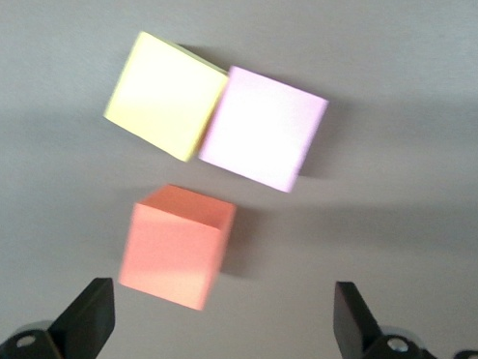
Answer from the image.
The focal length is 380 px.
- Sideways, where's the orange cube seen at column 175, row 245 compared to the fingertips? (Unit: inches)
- 1.5 inches to the left
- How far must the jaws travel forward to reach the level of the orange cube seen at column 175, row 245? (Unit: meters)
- 0.087 meters
